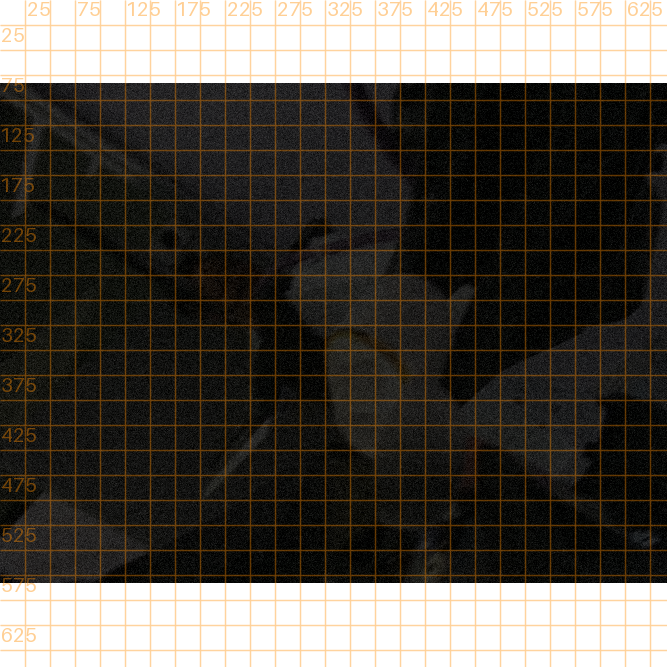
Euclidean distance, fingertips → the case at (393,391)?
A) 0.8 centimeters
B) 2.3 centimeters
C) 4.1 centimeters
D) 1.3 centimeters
B

